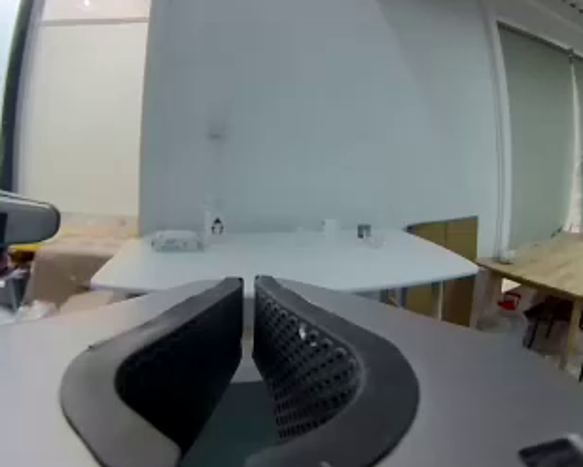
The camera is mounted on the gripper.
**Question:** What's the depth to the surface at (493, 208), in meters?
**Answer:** 1.821 meters

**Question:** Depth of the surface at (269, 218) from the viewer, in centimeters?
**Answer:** 144.2 centimeters

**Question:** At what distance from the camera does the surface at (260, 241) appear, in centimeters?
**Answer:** 121.4 centimeters

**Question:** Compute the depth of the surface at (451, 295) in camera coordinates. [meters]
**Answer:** 1.791 meters

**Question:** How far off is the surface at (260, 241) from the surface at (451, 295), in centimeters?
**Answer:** 132.3 centimeters

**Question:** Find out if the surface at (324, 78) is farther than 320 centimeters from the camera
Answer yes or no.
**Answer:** No

